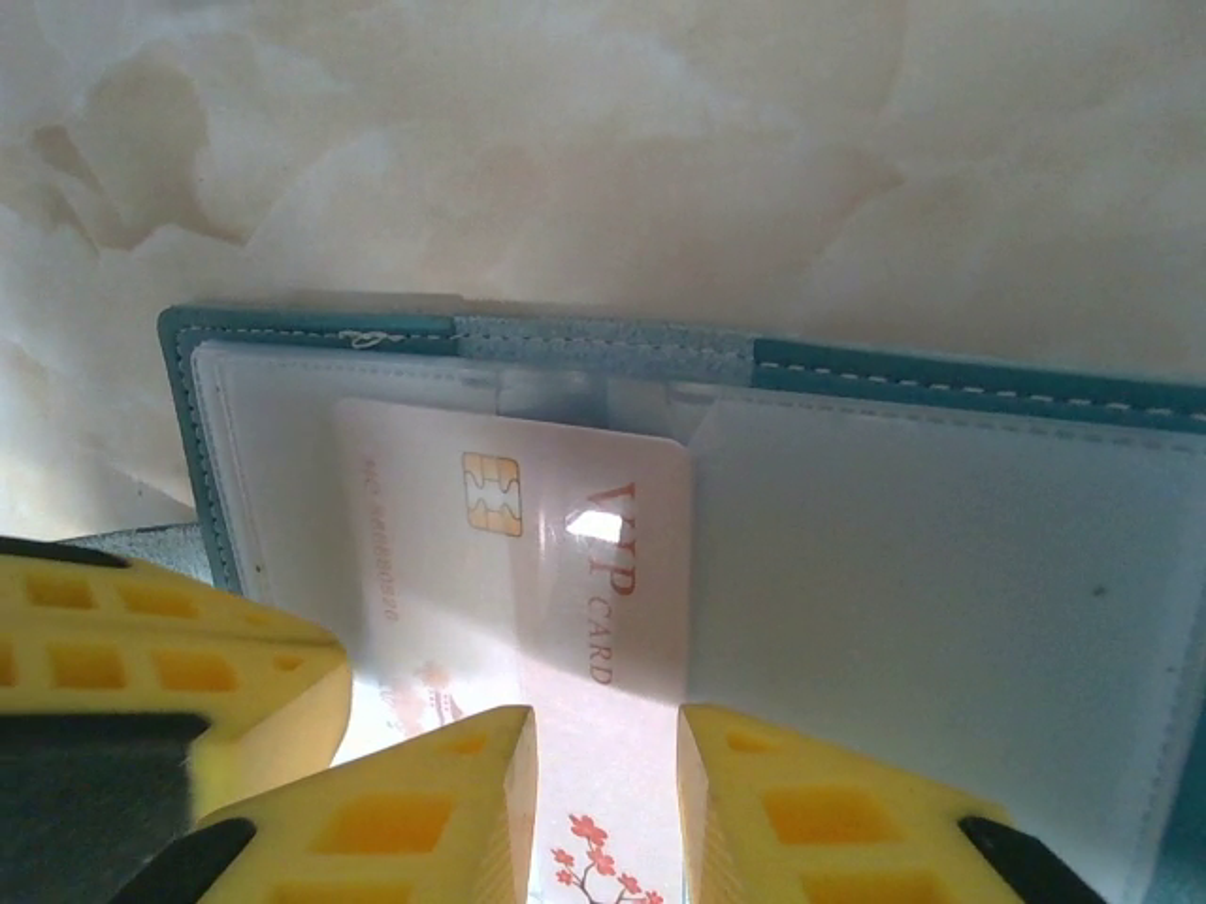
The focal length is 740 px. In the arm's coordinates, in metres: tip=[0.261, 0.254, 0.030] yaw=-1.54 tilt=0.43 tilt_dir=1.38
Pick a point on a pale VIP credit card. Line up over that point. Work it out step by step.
Pale VIP credit card: pixel (524, 545)
Going straight down, the gripper lands at: (640, 688)
Error right in the picture ≈ -0.016 m
Error up in the picture ≈ 0.020 m
Picture right, in the arm's axes = (cos(yaw), sin(yaw)) = (cos(-1.54), sin(-1.54)) = (0.031, -1.000)
Picture up, in the arm's axes = (-sin(yaw), cos(yaw)) = (1.000, 0.031)
Move = error right · picture right + error up · picture up = -0.016 · (0.031, -1.000) + 0.020 · (1.000, 0.031) = (0.020, 0.017) m
New position = tip + move = (0.261, 0.254) + (0.020, 0.017) = (0.281, 0.271) m
Length of the move = √(0.020² + 0.017²) = 0.026 m
Lined up before moving (within 0.02 m)? 0.026 ≥ 0.02, so no
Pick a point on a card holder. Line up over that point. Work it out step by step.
Card holder: pixel (948, 579)
Going straight down, the gripper lands at: (640, 688)
Error right in the picture ≈ 0.037 m
Error up in the picture ≈ 0.022 m
Picture right, in the arm's axes = (cos(yaw), sin(yaw)) = (cos(-1.54), sin(-1.54)) = (0.031, -1.000)
Picture up, in the arm's axes = (-sin(yaw), cos(yaw)) = (1.000, 0.031)
Move = error right · picture right + error up · picture up = 0.037 · (0.031, -1.000) + 0.022 · (1.000, 0.031) = (0.023, -0.036) m
New position = tip + move = (0.261, 0.254) + (0.023, -0.036) = (0.284, 0.218) m
Length of the move = √(0.023² + (-0.036)²) = 0.043 m
Lined up before moving (within 0.02 m)? 0.043 ≥ 0.02, so no
